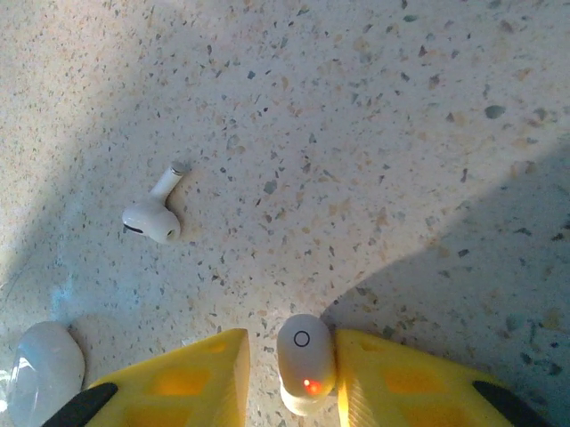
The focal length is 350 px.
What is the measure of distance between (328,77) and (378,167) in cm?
3.1

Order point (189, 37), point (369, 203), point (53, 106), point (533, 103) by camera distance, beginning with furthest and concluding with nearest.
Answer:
1. point (53, 106)
2. point (189, 37)
3. point (369, 203)
4. point (533, 103)

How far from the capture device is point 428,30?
83mm

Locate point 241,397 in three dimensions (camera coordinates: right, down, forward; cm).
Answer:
(-1.0, 4.1, 8.0)

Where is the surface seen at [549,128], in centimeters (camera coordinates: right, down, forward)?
(5.3, -1.8, 6.9)

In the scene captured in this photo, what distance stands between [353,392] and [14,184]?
0.280 meters

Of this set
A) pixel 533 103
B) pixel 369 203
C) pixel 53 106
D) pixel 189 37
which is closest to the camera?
pixel 533 103

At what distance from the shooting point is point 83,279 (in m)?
0.183

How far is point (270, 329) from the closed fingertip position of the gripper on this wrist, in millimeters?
18

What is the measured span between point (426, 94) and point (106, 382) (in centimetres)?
9.2

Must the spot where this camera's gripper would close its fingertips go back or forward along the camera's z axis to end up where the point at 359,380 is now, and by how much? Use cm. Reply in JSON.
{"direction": "back", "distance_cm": 2.9}

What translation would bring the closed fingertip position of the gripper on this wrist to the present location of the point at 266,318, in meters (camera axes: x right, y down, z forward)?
(-0.008, -0.002, 0.017)

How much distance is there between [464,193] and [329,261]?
0.039m

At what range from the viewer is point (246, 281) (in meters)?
0.116

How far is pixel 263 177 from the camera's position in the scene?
11.3 centimetres

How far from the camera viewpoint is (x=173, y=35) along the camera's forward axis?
0.466 ft

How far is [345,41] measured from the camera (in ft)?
0.316

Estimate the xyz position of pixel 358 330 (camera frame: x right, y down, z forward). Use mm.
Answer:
(19, 30, 92)

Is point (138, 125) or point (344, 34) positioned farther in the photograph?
point (138, 125)

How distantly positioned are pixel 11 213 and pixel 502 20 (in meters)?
0.305

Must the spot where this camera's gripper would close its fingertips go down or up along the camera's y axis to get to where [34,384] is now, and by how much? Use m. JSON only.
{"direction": "down", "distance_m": 0.046}

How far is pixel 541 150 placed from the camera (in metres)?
0.070

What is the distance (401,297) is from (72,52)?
219 millimetres

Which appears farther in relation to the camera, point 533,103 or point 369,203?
point 369,203

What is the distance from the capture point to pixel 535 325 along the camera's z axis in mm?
70

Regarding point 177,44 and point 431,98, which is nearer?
point 431,98

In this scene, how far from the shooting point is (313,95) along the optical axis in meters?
0.102
